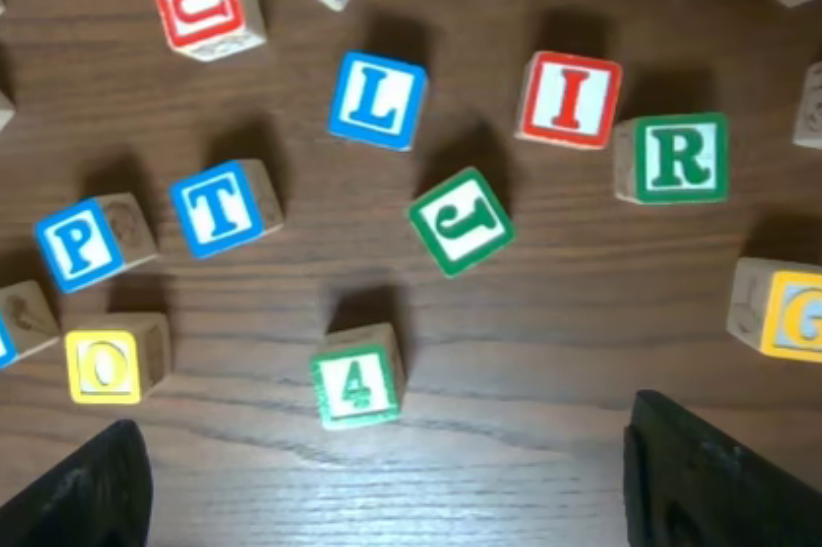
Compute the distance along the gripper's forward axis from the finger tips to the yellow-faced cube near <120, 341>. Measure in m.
About 0.137 meters.
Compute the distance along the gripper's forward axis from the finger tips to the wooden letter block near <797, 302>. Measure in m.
About 0.115 meters.
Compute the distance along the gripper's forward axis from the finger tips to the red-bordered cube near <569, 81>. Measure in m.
About 0.148 meters.
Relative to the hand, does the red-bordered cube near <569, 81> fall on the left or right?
Right, judging by the image.
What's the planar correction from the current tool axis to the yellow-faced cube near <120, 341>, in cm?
The in-plane displacement from the gripper axis to the yellow-faced cube near <120, 341> amounts to 9.9 centimeters to the left and 7.4 centimeters down.
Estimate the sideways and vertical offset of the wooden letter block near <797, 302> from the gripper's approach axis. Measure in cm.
It's 14.5 centimeters to the right and 4.2 centimeters down in the gripper's frame.
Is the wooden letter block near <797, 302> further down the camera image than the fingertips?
No.
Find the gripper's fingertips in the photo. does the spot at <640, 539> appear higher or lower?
The spot at <640, 539> is lower in the photo.
